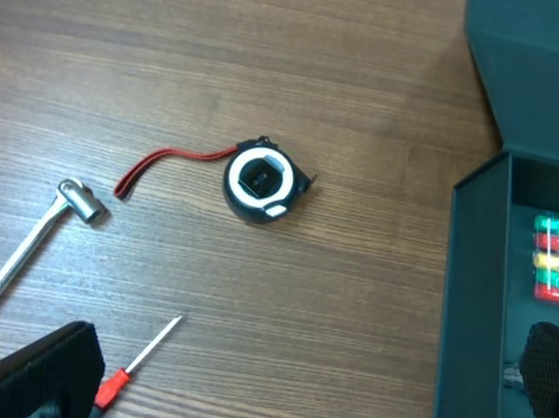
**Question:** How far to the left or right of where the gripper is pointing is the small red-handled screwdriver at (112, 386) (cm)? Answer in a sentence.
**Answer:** The side-to-side move that centers the gripper on the small red-handled screwdriver at (112, 386) is 12.9 cm left.

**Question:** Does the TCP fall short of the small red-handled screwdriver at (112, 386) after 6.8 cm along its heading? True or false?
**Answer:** true

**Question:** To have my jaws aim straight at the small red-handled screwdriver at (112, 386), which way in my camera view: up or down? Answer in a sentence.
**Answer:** Per the wrist feed, pointing the jaws at the small red-handled screwdriver at (112, 386) needs a move down.

